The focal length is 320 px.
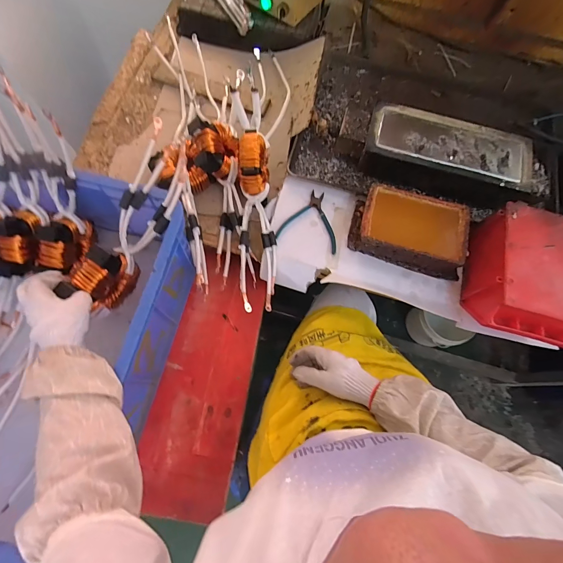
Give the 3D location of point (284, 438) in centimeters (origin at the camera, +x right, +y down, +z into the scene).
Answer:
(0.4, 24.5, 50.3)

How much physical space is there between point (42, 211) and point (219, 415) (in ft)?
1.649

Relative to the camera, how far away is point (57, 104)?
1294mm

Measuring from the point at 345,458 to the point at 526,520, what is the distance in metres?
0.132

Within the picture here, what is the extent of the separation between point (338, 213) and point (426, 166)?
0.196 m

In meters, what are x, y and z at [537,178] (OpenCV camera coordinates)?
(0.517, -0.208, 0.650)

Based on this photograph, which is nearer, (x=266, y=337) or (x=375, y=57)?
(x=375, y=57)

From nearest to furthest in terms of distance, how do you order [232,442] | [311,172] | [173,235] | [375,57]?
[173,235], [232,442], [311,172], [375,57]

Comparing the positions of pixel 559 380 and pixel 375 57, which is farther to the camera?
pixel 559 380

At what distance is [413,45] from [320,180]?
54.7 centimetres

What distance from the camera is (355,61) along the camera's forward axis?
0.851m

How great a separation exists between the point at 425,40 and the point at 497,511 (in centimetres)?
111.2

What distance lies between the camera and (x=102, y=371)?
43.0 cm

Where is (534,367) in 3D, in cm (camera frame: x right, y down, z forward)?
(95.1, 32.4, 120.9)

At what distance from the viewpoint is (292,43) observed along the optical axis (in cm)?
82.2

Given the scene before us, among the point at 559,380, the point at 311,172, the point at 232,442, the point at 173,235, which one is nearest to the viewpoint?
the point at 173,235

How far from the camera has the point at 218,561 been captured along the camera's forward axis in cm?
22.4

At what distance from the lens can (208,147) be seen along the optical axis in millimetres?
643

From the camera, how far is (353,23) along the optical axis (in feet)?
2.967

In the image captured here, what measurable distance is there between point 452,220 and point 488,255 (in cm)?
9.2

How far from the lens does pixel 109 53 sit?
1.307 meters

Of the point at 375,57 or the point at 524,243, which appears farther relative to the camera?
the point at 375,57

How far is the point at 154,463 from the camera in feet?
1.922
